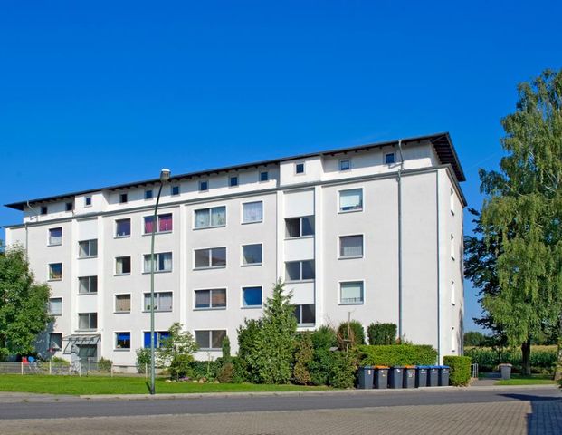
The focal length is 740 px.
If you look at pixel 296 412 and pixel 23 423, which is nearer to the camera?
pixel 23 423

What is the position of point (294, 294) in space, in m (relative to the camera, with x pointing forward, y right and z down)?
(43.53, 0.79, 4.53)

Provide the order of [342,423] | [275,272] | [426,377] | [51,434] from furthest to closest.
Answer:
[275,272] → [426,377] → [342,423] → [51,434]

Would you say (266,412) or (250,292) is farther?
(250,292)

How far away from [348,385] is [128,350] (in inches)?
793

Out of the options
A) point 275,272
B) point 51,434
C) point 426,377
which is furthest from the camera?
point 275,272

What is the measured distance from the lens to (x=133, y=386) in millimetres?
32156

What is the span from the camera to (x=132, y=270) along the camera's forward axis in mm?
50500

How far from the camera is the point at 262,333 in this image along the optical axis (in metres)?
36.6

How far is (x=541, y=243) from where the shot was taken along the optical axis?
39844 millimetres

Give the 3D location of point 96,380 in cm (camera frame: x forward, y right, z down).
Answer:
(3772, -936, 823)

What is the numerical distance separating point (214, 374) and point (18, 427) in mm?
23408

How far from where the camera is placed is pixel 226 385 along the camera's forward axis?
112 ft

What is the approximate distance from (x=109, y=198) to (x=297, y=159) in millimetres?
16048

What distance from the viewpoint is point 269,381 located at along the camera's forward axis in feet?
118

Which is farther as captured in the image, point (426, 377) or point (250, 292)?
point (250, 292)

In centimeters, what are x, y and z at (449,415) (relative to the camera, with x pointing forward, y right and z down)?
(1909, 432, 507)

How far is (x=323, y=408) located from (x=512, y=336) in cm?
2169

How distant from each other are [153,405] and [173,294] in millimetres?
25665

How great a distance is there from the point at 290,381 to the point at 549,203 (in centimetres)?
1743

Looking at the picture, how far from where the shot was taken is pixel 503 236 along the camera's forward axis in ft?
137

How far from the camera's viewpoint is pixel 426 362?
36.9m

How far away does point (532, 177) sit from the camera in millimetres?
42500
